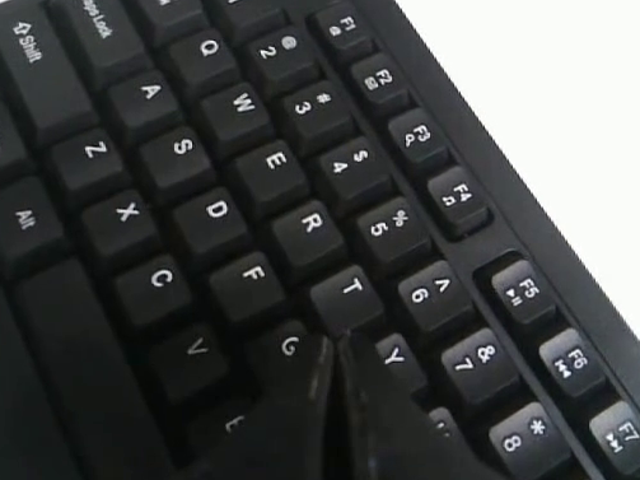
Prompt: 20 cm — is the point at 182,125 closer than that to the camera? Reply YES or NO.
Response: YES.

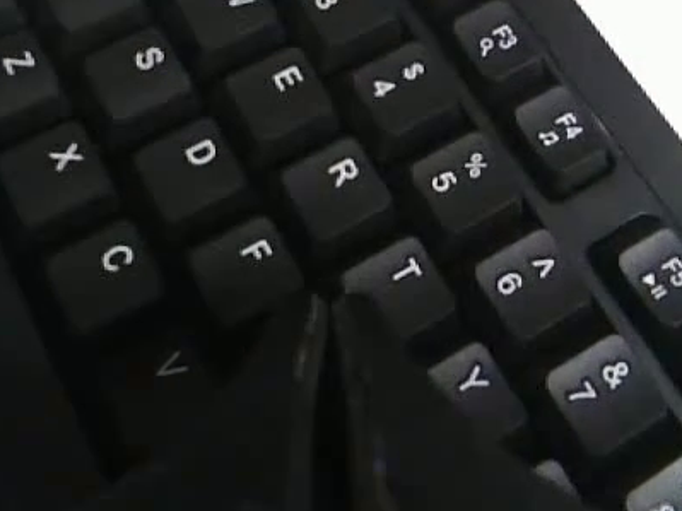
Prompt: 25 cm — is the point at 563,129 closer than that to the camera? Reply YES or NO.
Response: YES.

